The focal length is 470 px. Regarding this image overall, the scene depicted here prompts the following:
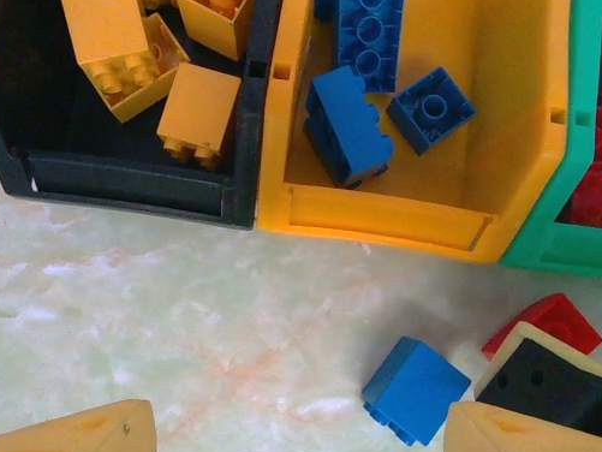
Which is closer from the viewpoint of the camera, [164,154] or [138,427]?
[138,427]

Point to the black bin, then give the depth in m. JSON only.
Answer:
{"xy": [127, 189], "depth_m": 0.221}

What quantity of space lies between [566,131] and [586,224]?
3.04 inches

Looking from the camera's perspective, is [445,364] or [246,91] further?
[445,364]

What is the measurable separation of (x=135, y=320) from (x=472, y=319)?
183 mm

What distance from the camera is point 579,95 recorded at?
194mm

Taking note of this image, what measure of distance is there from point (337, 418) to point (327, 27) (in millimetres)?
216

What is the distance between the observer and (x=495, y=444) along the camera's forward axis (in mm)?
70

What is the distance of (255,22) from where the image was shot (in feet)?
0.627

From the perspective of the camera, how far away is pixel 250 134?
0.628ft

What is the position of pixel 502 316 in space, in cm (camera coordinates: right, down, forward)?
(11.1, 5.0, 25.9)

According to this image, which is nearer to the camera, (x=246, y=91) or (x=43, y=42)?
(x=246, y=91)

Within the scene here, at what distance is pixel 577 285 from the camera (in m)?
0.265

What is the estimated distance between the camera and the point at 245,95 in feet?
0.612

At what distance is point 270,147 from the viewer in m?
0.195

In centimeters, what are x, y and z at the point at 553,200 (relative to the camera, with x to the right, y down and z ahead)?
(10.8, -1.1, 20.4)

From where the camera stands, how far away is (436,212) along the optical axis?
0.218 m

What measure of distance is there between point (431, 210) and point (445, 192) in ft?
0.168
